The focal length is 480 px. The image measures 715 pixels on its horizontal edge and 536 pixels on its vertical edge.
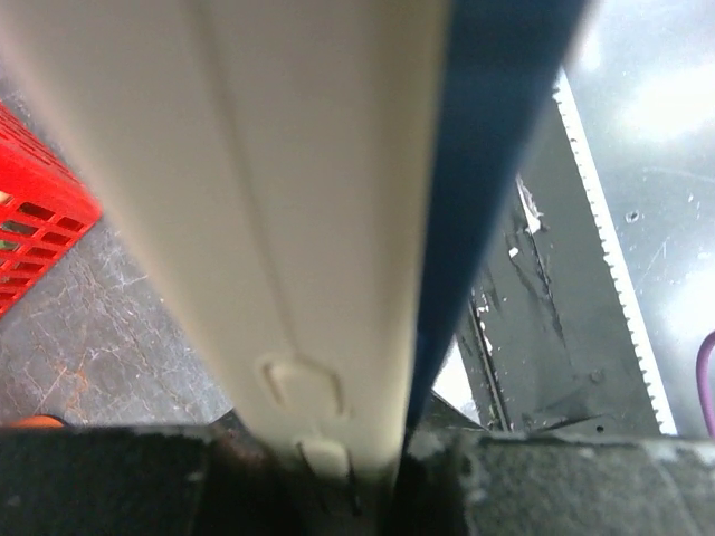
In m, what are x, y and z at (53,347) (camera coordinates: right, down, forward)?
(-0.244, 0.064, 0.382)

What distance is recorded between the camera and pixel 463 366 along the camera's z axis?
38.9 cm

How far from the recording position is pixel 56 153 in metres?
0.398

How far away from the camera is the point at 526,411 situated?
38.5 cm

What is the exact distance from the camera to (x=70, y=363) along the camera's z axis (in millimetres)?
381

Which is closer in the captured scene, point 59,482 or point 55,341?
point 59,482

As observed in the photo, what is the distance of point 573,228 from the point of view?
39.4 centimetres

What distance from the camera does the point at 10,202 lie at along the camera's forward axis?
0.883ft

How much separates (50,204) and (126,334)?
0.406 feet

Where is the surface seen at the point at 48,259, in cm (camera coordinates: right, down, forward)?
(-23.4, -0.6, 36.1)

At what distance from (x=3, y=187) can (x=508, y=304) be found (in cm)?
34.8

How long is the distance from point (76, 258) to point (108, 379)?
101 millimetres

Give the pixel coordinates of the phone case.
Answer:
(296,223)

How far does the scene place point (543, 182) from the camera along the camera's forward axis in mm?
396

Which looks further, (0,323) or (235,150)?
(0,323)

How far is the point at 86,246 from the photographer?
0.388 meters

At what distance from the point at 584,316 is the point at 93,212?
0.395 metres

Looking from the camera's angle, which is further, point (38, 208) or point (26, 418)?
point (26, 418)
